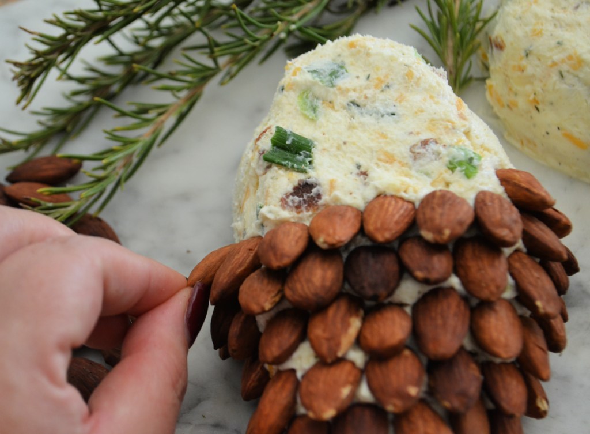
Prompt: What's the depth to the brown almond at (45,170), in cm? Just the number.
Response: 28.9

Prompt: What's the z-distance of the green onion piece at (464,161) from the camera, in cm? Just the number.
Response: 21.2

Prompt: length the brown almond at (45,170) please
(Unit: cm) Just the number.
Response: 2.4

